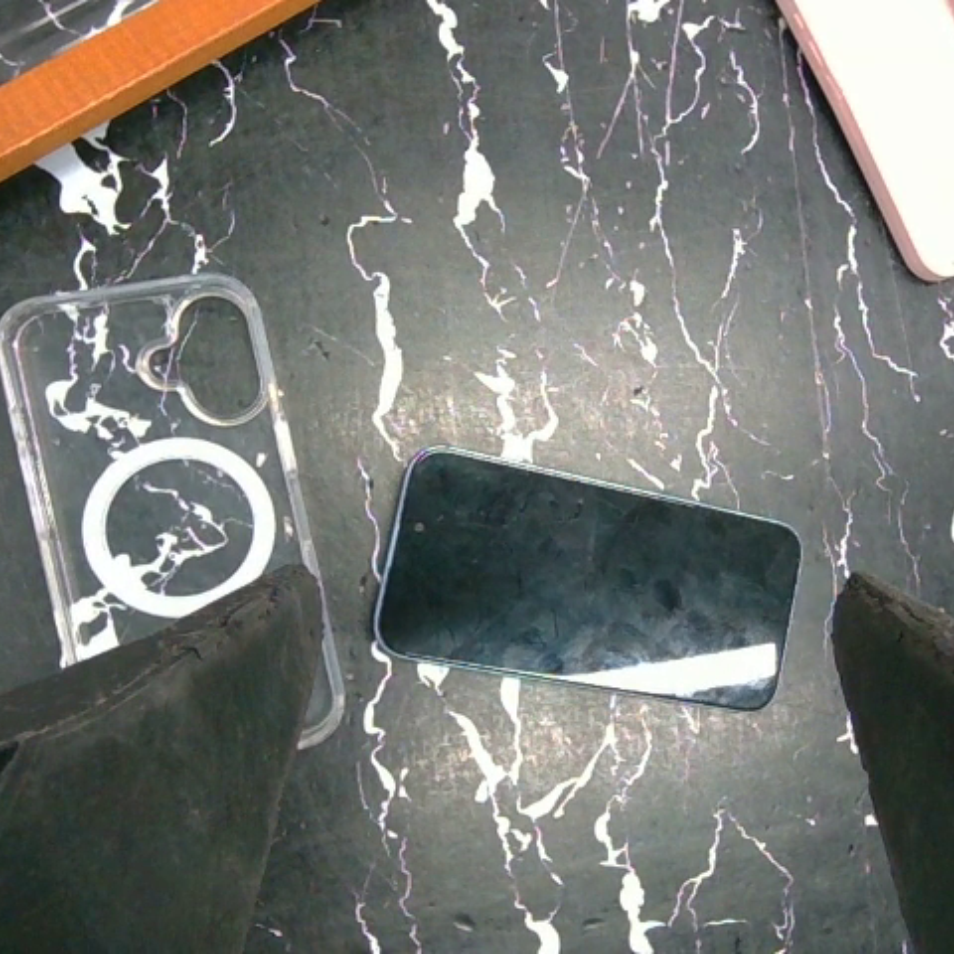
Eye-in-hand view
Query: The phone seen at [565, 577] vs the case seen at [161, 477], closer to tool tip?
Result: the phone
